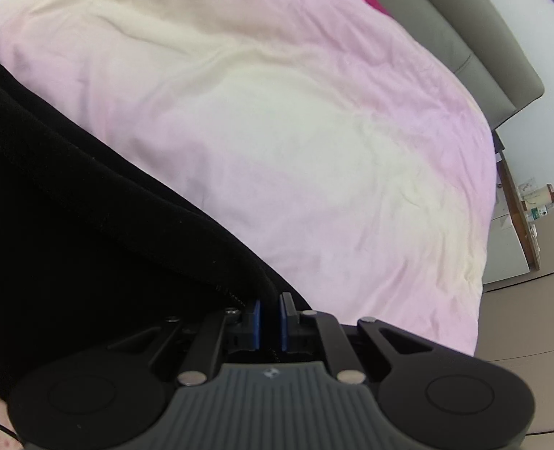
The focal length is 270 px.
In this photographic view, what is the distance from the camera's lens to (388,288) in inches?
10.93

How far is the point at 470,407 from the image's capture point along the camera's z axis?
3.7cm

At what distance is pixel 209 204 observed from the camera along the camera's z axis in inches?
8.65

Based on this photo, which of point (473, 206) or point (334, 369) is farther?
point (473, 206)

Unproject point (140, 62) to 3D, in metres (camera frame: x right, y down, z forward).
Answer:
(-0.146, -0.178, 0.226)

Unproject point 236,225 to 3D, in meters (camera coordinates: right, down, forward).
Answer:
(-0.034, 0.000, 0.223)

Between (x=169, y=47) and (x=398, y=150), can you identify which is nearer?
(x=169, y=47)

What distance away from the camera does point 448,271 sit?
0.346 m

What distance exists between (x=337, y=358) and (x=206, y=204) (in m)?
0.179

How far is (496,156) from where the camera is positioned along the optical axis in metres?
0.953

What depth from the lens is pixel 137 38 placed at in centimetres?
22.7

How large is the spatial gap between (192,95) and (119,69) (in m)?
0.090

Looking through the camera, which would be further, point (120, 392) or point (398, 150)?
point (398, 150)

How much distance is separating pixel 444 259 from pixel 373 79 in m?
0.296

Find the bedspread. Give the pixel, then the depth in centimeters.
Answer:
[312, 144], 28.6 centimeters

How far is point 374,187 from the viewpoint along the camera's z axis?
30.7 centimetres

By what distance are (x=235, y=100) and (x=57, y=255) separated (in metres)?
0.222

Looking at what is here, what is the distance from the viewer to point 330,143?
298 millimetres

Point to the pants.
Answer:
(77, 216)
